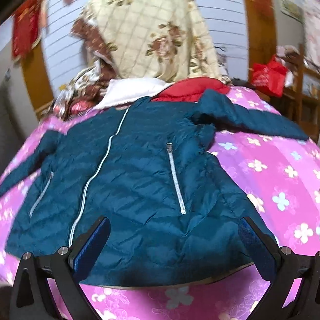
How much farther from the camera is the spot at pixel 253,83 than the spot at pixel 158,105? In inches, please. Number only.
Answer:
15.4
Find the real distance, not the image one, between the spot at pixel 158,105 and the red bag at 269,74. In inches, please. Number only.
Answer:
36.2
Compared with the spot at pixel 191,158, is the red bag at 269,74 closer to the camera?
Answer:
Nope
